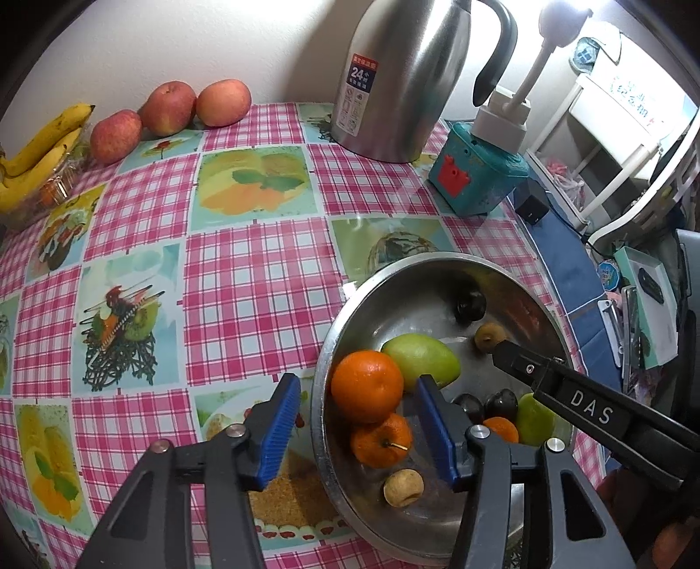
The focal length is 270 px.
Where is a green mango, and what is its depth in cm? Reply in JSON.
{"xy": [422, 360], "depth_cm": 15.4}
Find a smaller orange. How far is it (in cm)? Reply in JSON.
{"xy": [382, 442], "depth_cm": 13.7}
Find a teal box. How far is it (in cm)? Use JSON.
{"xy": [476, 179], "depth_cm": 22.0}
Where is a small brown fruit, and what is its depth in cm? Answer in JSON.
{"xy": [489, 335], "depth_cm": 19.5}
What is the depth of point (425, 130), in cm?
25.4
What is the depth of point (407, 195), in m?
0.26
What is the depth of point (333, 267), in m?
0.21
